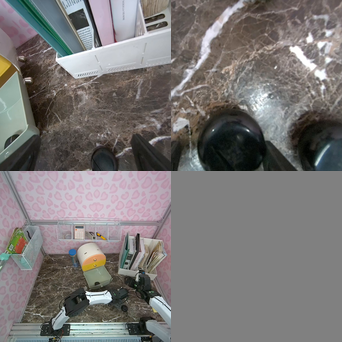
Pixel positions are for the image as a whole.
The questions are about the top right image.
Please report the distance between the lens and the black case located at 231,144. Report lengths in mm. 78 mm
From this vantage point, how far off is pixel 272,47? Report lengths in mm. 99 mm
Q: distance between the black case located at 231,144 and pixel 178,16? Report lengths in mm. 92 mm
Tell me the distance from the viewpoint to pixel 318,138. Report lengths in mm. 105 mm
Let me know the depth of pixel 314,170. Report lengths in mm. 102 mm
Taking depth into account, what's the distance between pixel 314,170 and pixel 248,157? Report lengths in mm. 50 mm
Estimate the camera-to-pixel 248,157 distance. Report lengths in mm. 83 mm
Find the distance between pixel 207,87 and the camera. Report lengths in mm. 86 mm
